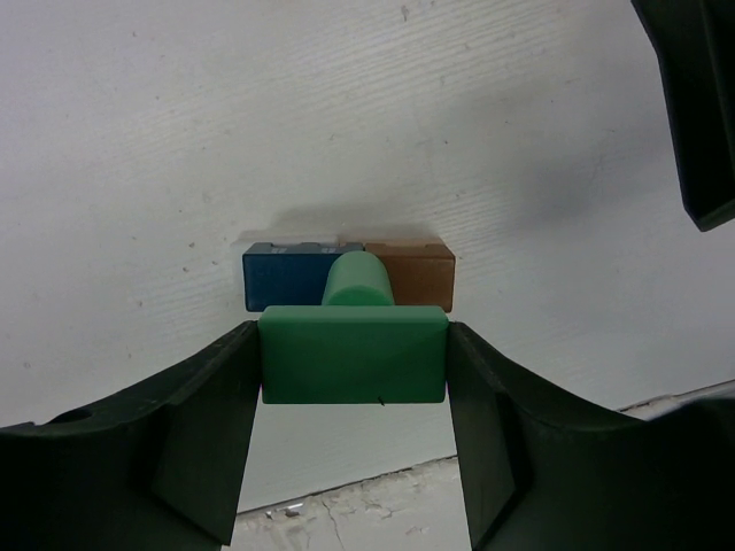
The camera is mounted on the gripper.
Estimate how far from the lens the green rectangular block @ (327,355) is. (in centimetres) Number only.
=> 14
Estimate how far from the lens the blue block @ (284,274) is. (in centimetres) Number only.
=> 22
Estimate how far from the lens the brown block @ (419,269) is. (in centimetres) Number only.
=> 22
Need to know how long the green rectangular block @ (327,355) is before moving on. (in centimetres) Number only.
=> 6
Before I pick it up, is the green rectangular block @ (327,355) wider than 2 cm? Yes or no?
=> Yes.
